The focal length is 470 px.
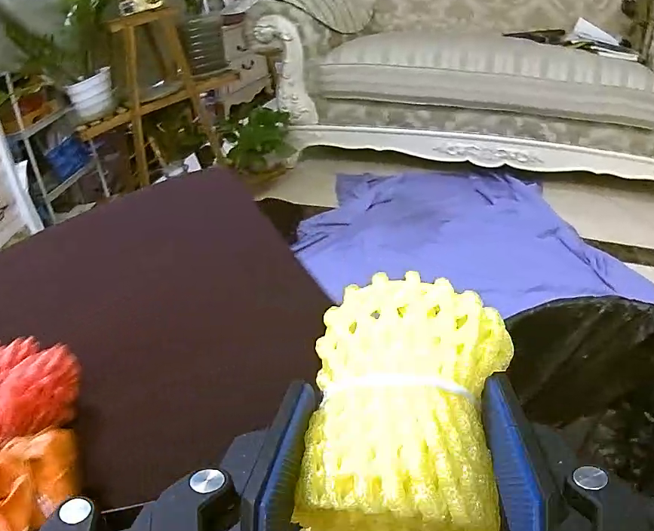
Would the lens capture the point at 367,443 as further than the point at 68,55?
No

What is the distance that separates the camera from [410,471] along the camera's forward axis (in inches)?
3.33

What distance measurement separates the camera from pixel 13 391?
17.5cm

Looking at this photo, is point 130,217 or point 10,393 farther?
point 130,217

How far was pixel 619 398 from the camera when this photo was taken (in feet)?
1.064

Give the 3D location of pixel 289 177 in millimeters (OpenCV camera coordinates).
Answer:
(-153, -345, 1800)

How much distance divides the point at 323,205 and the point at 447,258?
0.510 m

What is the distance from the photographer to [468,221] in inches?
54.68

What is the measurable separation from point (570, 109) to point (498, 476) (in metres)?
1.516

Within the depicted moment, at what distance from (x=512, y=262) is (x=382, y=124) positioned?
2.411ft

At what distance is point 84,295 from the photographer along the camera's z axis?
0.971 feet

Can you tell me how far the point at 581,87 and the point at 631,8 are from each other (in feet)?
2.243

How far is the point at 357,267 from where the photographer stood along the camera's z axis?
128.7cm

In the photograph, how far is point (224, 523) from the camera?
7.0cm

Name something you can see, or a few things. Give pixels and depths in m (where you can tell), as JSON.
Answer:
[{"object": "red mesh ball", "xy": [10, 393]}, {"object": "yellow foam net", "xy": [406, 419]}, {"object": "dark desk", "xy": [150, 314], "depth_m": 0.269}]

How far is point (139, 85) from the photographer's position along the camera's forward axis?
130.0cm

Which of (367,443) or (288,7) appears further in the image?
(288,7)

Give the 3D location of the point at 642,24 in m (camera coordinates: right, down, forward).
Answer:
(1.210, -0.993, 1.339)
